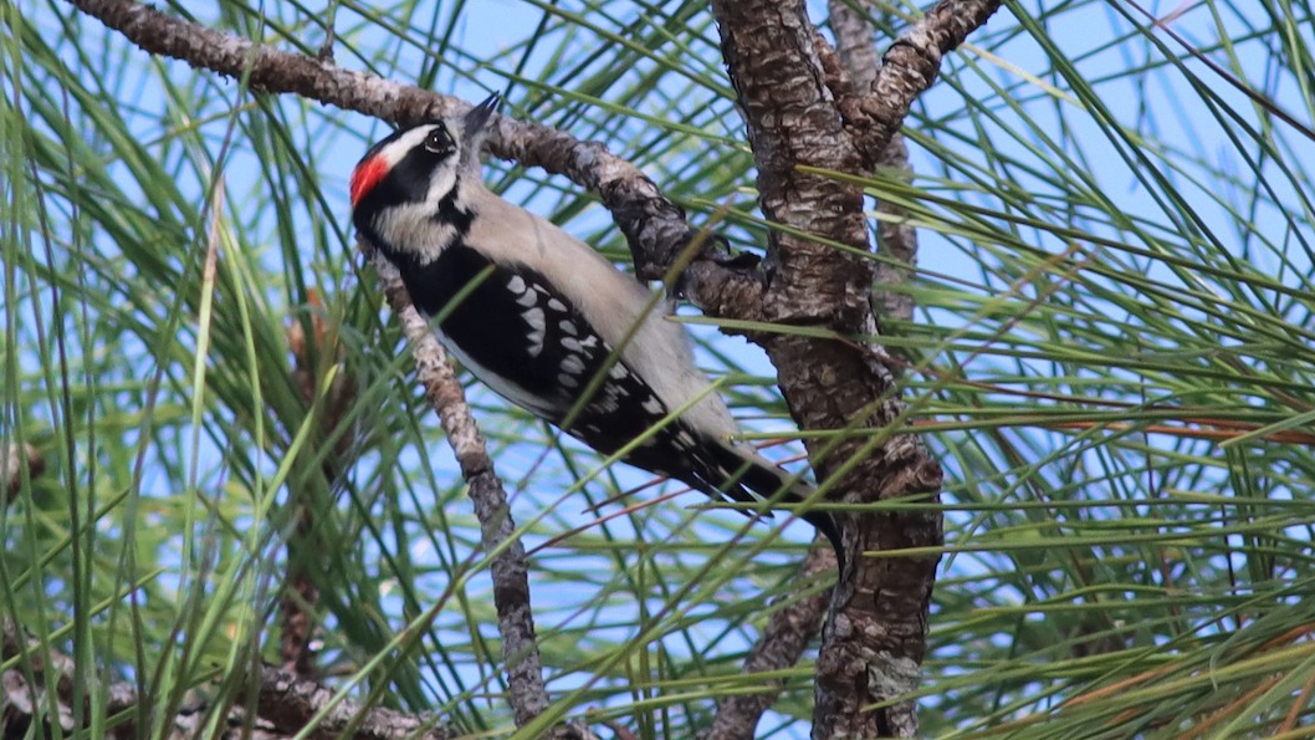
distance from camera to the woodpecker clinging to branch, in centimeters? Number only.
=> 57.8
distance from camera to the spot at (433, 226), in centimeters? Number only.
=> 60.0
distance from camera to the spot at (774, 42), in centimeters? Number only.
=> 36.7
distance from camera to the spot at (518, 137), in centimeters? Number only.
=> 44.7
